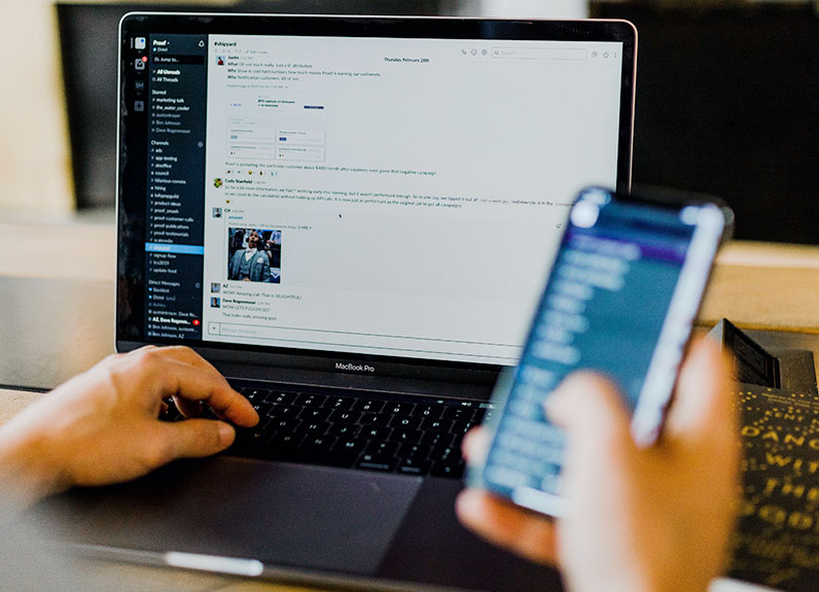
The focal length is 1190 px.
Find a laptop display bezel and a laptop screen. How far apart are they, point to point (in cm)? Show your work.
Laptop display bezel: pixel (325, 29), depth ≈ 70.1 cm
Laptop screen: pixel (357, 180), depth ≈ 70.2 cm
Offset across the image ≈ 9.1 cm
Depth offset = 70.2 − 70.1 = 0.1 cm
Total distance = √(offset across the image² + depth offset²) = √(9.1² + 0.1²) = 9.1 cm
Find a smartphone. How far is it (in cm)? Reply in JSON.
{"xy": [604, 329], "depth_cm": 49.7}
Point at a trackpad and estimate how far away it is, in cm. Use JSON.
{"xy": [245, 513], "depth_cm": 57.0}
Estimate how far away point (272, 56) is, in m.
0.705
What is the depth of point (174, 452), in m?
0.599
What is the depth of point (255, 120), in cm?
70.8
